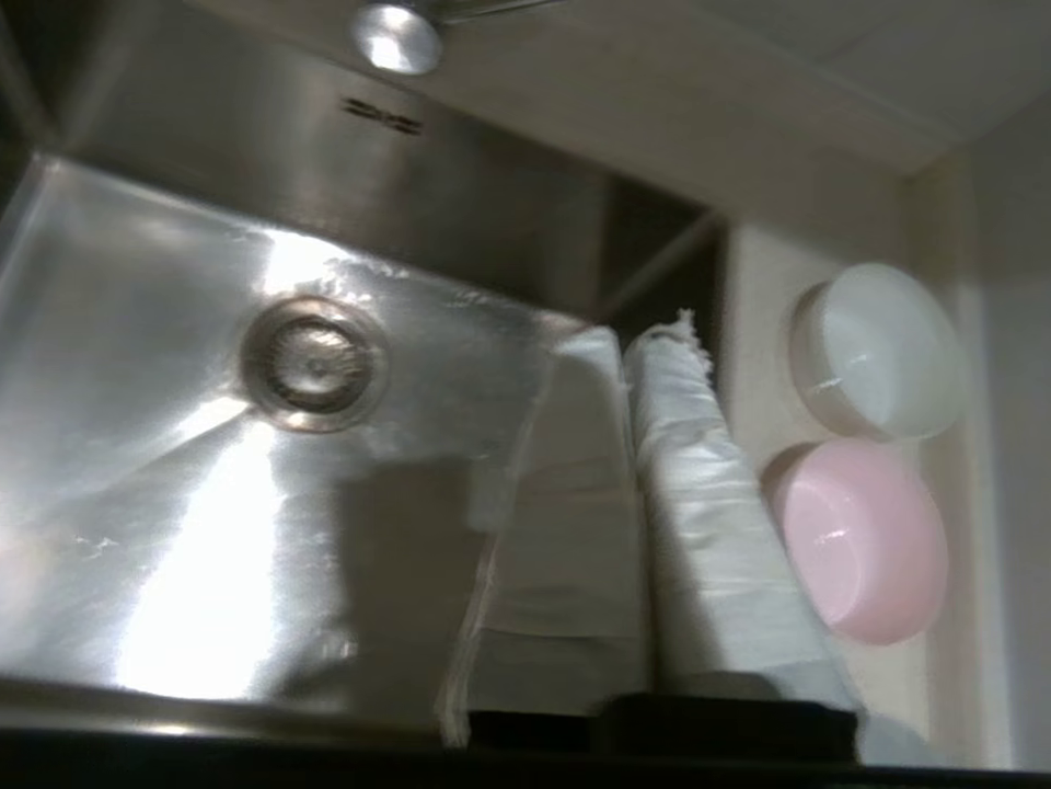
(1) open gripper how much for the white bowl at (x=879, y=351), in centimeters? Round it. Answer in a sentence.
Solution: The true width of the white bowl at (x=879, y=351) is 12 centimeters.
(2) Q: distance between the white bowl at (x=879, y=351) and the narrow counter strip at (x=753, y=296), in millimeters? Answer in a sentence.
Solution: The narrow counter strip at (x=753, y=296) lies at a distance from the white bowl at (x=879, y=351) of about 92 millimeters.
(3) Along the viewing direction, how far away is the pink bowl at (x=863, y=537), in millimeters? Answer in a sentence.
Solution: The z-distance from the camera to the pink bowl at (x=863, y=537) is 451 millimeters.
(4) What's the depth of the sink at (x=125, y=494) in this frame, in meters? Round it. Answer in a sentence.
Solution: The sink at (x=125, y=494) lies at roughly 0.51 meters from the camera.
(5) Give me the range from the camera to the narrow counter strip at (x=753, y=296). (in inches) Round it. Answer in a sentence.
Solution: Relative to the camera, the narrow counter strip at (x=753, y=296) sits at a depth of 20 inches.
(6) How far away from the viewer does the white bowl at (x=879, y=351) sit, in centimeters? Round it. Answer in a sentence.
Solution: The distance from the camera to the white bowl at (x=879, y=351) is 47 centimeters.
